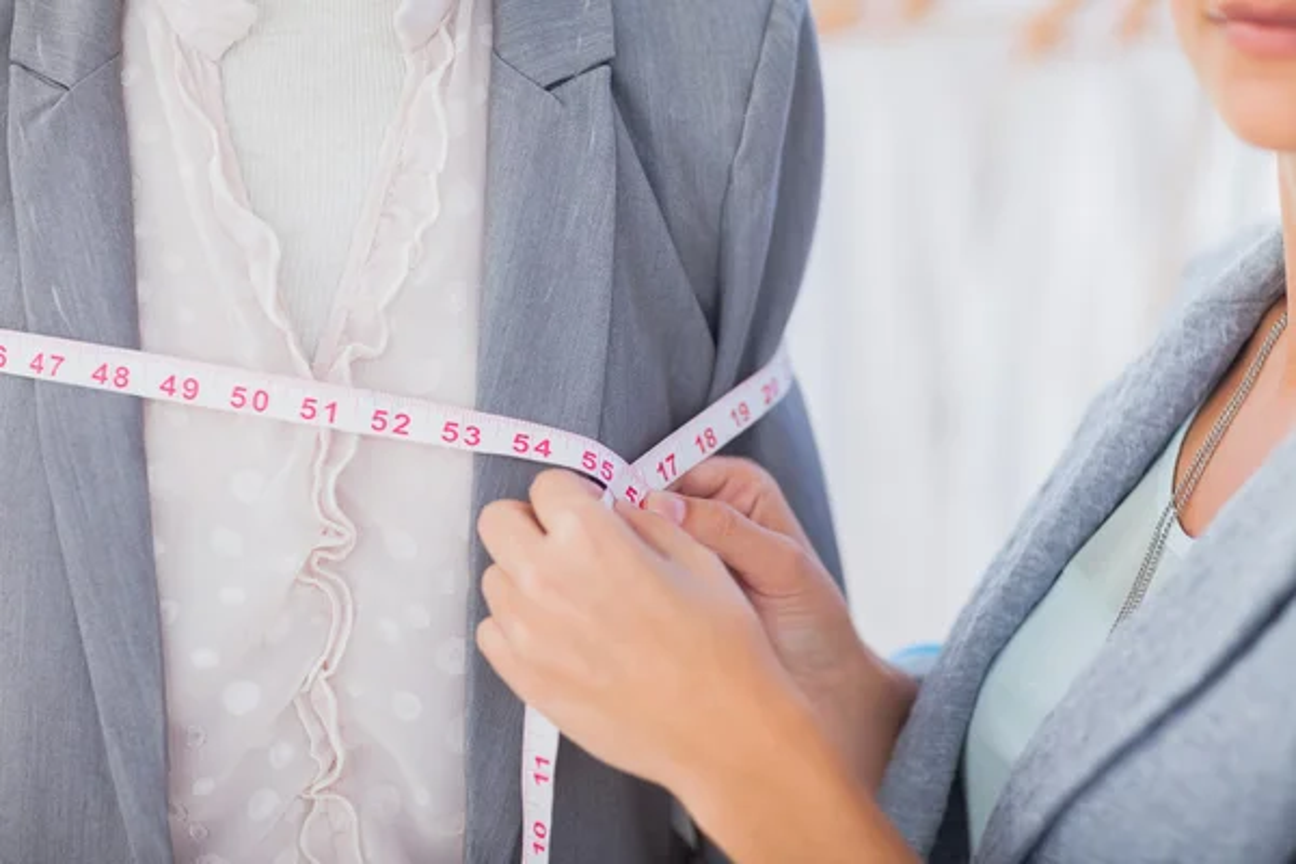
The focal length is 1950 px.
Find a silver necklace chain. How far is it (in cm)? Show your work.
Location: (1197, 474)
Edges: (1113, 631), (1284, 312)
Apparent span = √((1284 - 1113)² + (631 - 312)²) = 362 px
Real span ≈ 13.0 cm
Depth = focal length · real span / apparent span = 1950 · 13.0 / 362 = 70.0 cm
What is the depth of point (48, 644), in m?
0.651
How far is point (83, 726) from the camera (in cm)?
65.8
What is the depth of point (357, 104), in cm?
66.2
